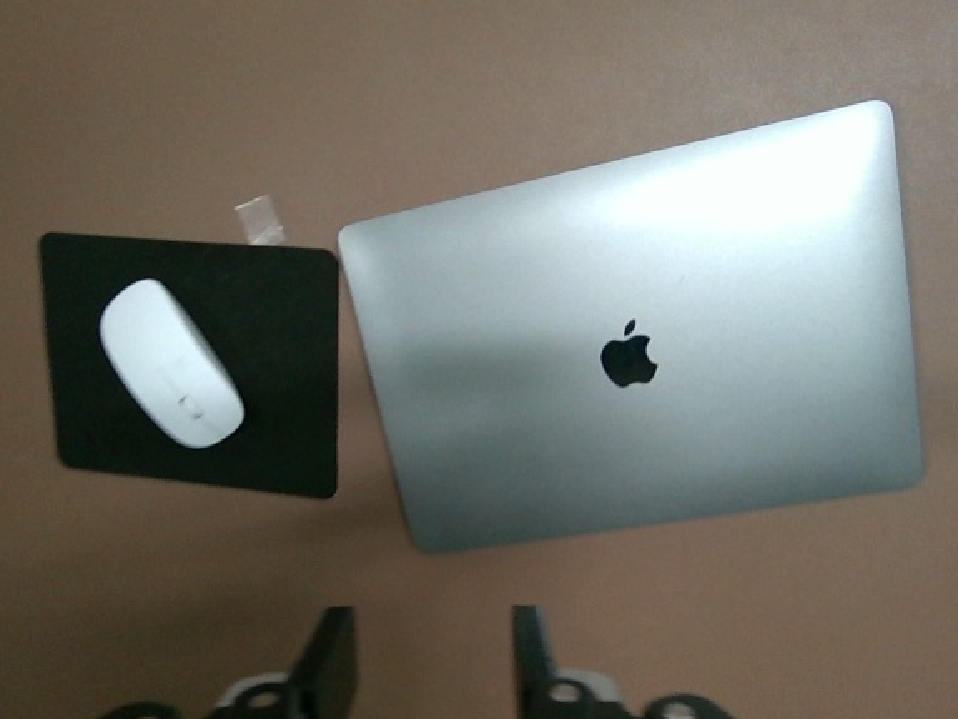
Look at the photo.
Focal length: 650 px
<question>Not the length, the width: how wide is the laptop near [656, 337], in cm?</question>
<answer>approximately 21.0cm</answer>
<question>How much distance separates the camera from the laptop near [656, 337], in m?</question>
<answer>approximately 0.365m</answer>
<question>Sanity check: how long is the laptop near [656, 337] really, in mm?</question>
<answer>approximately 302mm</answer>
